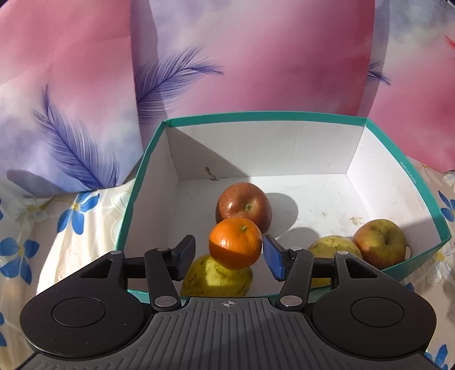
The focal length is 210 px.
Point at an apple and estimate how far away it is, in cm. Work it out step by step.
Pixel: (242, 199)
Edges: (218, 199), (271, 212)
Size in pixels = √((271 - 218)² + (212 - 199)²) = 55 px
Real size ≈ 6.0 cm
Distance from the camera = focal length × real size / size in pixels = 210 × 6.0 / 55 = 22.9 cm
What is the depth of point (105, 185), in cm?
31.4
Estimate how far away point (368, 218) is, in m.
0.257
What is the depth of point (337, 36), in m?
0.225
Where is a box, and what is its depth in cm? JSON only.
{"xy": [330, 174], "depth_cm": 31.9}
